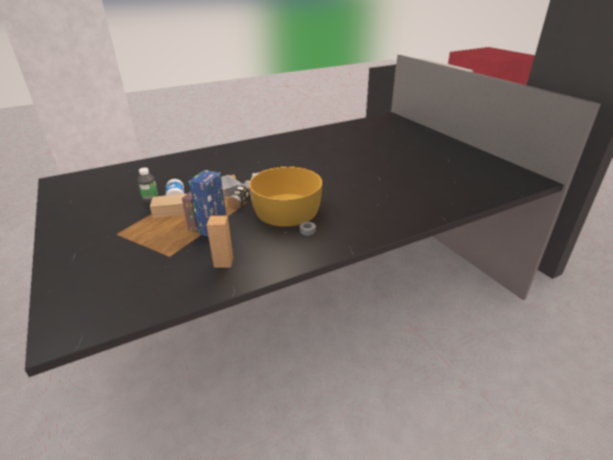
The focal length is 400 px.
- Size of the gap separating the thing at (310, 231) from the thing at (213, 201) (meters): 0.249
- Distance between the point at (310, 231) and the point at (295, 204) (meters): 0.100
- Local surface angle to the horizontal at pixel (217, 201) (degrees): 90
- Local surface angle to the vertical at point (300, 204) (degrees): 2
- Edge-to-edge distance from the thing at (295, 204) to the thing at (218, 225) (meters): 0.198
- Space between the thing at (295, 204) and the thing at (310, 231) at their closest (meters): 0.017
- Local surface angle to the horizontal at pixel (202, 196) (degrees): 90
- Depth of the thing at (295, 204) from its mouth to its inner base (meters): 0.105
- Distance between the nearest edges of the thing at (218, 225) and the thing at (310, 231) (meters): 0.243
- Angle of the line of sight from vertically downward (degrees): 57
